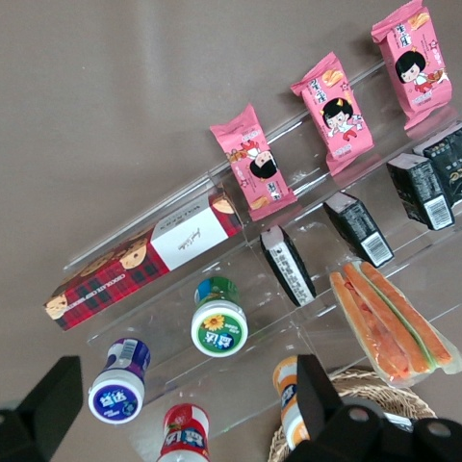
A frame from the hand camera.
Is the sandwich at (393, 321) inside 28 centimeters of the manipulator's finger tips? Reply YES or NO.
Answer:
YES
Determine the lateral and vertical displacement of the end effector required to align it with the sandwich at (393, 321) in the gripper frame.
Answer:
right: 15.5 centimeters, down: 4.0 centimeters
